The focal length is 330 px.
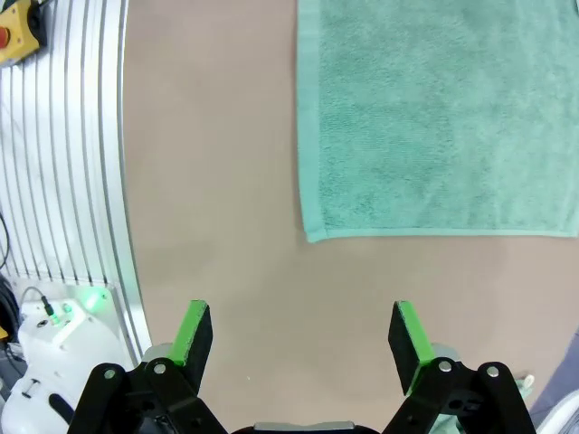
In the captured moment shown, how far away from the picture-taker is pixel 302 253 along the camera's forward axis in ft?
0.93

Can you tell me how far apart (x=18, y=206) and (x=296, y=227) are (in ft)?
1.52

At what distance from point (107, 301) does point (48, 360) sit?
0.14 metres

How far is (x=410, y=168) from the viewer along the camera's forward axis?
0.842ft

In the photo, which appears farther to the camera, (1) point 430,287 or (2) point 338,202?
(1) point 430,287

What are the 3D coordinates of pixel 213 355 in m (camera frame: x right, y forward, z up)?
(-0.081, 0.322, -0.138)

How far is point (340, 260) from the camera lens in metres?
0.28

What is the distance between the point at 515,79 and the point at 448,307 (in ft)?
0.78

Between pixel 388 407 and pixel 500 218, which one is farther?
pixel 388 407

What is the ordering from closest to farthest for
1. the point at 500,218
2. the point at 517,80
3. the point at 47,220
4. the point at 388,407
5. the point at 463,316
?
the point at 517,80 < the point at 500,218 < the point at 463,316 < the point at 388,407 < the point at 47,220

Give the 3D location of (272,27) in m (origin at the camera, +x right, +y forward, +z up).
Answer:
(-0.014, 0.217, 0.150)

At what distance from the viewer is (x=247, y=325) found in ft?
1.01

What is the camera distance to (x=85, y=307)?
44.1cm

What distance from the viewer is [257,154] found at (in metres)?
0.25

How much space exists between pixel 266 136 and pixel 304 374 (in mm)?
250

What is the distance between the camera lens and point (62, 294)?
17.14 inches

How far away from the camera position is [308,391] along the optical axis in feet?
1.13

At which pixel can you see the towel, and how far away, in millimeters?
[443, 117], 242 millimeters
